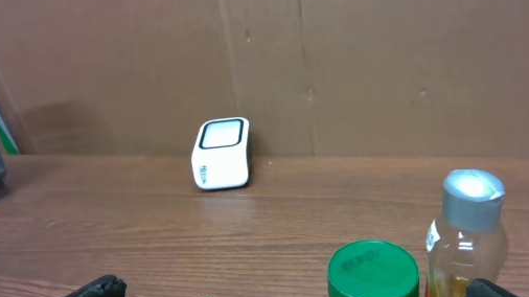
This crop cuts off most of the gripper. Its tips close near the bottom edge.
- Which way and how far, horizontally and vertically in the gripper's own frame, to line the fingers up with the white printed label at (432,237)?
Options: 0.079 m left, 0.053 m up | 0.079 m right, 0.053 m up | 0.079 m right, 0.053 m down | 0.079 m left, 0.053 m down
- 0.079 m right, 0.053 m down
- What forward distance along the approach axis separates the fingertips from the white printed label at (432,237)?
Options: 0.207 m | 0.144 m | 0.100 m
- 0.100 m
